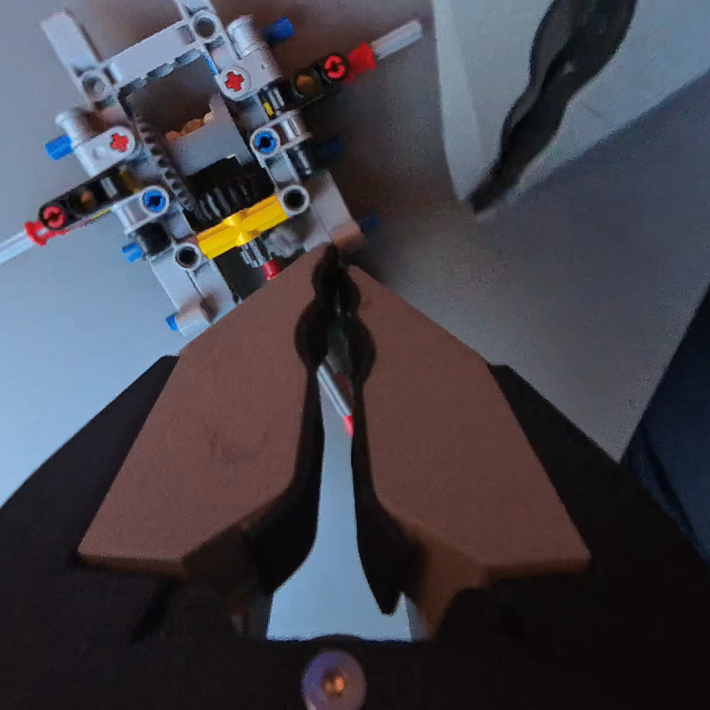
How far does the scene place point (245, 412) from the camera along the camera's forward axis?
0.281ft

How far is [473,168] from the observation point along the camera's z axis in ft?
0.421

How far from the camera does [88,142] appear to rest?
12.8 cm

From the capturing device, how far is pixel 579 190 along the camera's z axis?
17.0 centimetres

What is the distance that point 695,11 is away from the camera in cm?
9.3

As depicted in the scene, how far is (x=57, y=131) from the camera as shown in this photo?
0.488 feet

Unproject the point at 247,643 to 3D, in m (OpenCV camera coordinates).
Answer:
(-0.011, 0.028, 0.055)

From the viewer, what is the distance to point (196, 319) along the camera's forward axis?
148mm

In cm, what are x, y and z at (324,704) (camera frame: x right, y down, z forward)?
(-0.3, 3.3, 5.5)

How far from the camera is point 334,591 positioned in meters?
0.214

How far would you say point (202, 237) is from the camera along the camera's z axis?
0.458 feet
